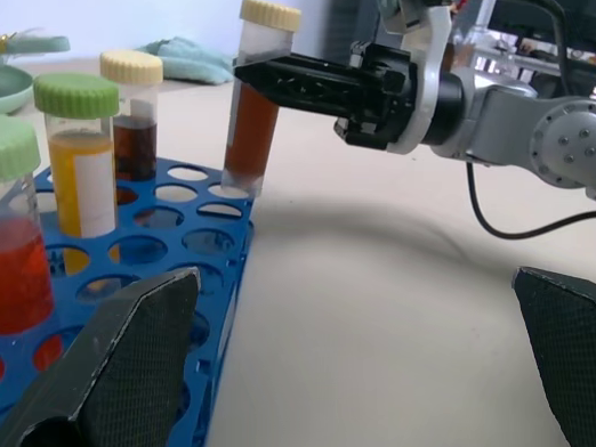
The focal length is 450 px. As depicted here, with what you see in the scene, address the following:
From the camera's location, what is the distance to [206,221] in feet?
0.872

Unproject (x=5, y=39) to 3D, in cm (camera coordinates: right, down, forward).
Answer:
(-29.3, -18.4, 46.7)

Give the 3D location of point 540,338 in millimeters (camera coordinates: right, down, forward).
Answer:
(49, 23, 88)

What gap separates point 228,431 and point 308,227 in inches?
7.70

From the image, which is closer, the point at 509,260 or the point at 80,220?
the point at 80,220

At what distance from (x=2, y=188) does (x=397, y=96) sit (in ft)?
0.686

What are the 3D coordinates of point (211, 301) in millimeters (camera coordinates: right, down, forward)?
(-39, 36, 206)

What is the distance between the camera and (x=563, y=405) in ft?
0.259

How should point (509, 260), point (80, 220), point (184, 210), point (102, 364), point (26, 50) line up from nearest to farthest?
point (102, 364) < point (80, 220) < point (184, 210) < point (509, 260) < point (26, 50)

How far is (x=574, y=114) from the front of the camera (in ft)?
0.887

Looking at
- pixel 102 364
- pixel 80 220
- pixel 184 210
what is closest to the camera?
pixel 102 364

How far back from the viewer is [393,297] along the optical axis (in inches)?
11.84

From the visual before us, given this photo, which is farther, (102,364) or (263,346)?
(263,346)

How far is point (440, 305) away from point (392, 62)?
0.161m

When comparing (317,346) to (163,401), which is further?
(317,346)

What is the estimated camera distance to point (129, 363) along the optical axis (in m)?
0.068

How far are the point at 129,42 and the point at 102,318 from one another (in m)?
0.821

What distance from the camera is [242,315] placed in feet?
0.865

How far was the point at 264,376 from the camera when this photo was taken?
0.224 m

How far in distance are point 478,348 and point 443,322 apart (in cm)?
2.7

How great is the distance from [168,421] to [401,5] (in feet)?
0.849

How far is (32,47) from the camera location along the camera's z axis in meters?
0.481

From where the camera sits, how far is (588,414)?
0.071 meters
